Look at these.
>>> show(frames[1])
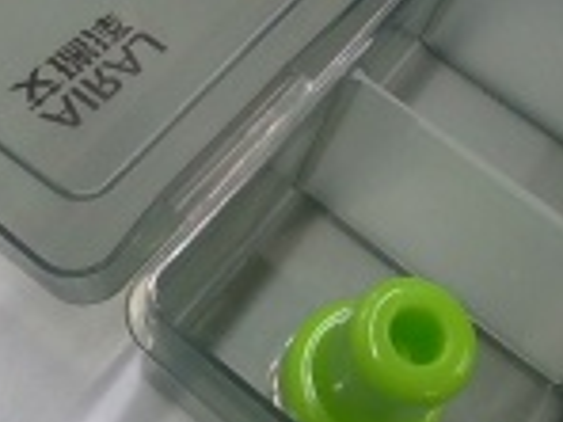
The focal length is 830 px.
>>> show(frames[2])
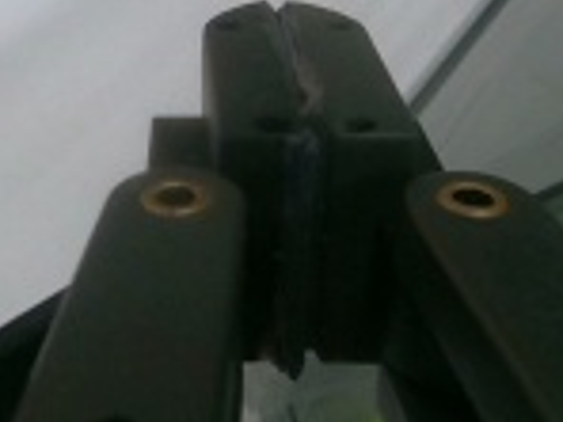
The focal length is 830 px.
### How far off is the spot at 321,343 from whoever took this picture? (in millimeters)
94 mm.

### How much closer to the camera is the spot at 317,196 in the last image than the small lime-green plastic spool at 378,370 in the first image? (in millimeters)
21 mm.

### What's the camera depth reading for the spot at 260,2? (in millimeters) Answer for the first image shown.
179 mm.

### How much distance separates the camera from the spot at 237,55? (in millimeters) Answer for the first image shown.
172 mm.

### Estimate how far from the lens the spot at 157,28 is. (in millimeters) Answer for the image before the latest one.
172 mm.

